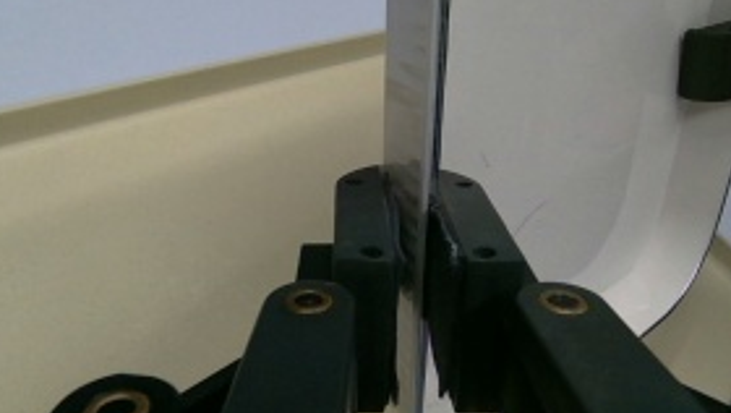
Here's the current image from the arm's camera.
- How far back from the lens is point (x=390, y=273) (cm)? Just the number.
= 8.2
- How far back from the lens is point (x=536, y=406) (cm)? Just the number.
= 7.1
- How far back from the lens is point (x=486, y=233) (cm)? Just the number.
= 8.8
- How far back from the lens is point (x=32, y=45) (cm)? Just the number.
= 24.0
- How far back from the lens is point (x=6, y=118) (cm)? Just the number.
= 19.9
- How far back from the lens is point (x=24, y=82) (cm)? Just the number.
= 22.6
